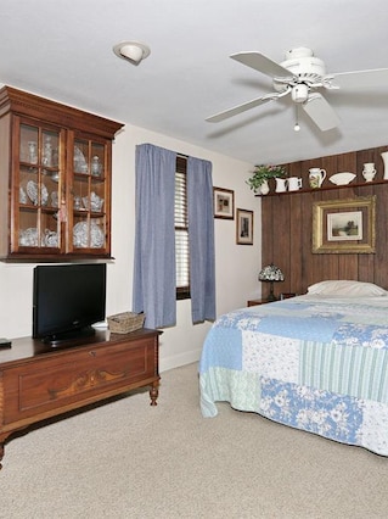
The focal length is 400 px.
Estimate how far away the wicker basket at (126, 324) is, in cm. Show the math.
Endpoints: (107, 326), (145, 319)
True span ≈ 32.3 cm
Span in pixels = sqrt((145 - 107)^2 + (326 - 319)^2) = 39 px
Depth = focal length * true span / span in pixels = 400 * 32.3 / 39 = 331.3 cm
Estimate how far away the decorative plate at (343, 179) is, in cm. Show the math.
Endpoints: (328, 179), (356, 177)
True span ≈ 35.6 cm
Span in pixels = sqrt((356 - 328)^2 + (179 - 177)^2) = 28 px
Depth = focal length * true span / span in pixels = 400 * 35.6 / 28 = 508.6 cm
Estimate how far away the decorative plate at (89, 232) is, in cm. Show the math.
Endpoints: (72, 234), (105, 234)
True span ≈ 27.2 cm
Span in pixels = 105 - 72 = 33 px
Depth = focal length * true span / span in pixels = 400 * 27.2 / 33 = 329.7 cm
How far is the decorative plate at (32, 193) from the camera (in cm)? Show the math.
Endpoints: (32, 180), (32, 203)
True span ≈ 18.0 cm
Span in pixels = 203 - 180 = 23 px
Depth = focal length * true span / span in pixels = 400 * 18.0 / 23 = 313.0 cm
